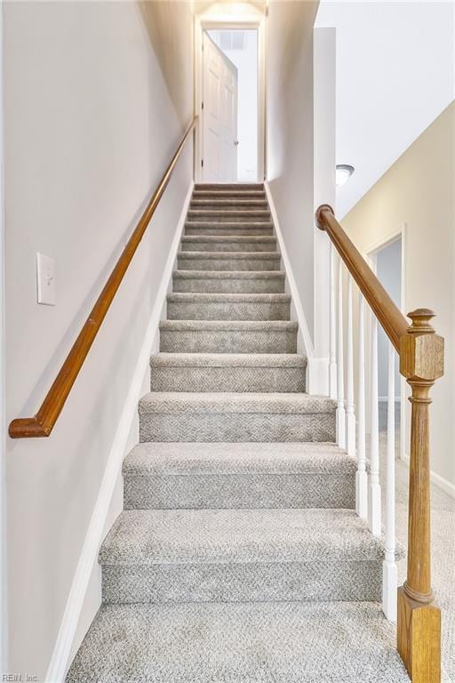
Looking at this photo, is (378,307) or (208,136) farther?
(208,136)

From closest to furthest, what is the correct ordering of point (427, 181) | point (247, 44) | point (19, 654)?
point (19, 654) → point (427, 181) → point (247, 44)

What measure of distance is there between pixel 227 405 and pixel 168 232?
139cm

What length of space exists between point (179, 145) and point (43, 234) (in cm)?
210

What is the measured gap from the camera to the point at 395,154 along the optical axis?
3041 millimetres

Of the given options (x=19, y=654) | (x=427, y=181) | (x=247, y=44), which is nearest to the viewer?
(x=19, y=654)

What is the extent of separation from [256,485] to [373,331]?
711 millimetres

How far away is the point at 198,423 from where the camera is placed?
1622mm

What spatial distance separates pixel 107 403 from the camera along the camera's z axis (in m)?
1.31

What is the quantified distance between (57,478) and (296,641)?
0.78 m

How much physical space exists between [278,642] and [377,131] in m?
3.12

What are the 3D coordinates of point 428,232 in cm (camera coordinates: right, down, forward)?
(146, -79, 265)

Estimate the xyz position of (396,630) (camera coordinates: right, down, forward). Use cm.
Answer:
(47, 79, 101)

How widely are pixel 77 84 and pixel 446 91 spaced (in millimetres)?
2314

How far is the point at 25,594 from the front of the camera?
0.81 metres

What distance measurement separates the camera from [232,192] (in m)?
3.87

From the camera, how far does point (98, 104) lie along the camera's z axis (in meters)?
1.22

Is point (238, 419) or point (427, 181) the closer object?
point (238, 419)

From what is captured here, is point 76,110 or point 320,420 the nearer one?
point 76,110

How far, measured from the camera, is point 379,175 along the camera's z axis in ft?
11.2

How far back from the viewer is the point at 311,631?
3.36 ft

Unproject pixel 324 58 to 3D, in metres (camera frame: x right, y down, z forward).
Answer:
(0.47, -1.37, 1.76)

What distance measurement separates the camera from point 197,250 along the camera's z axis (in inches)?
116
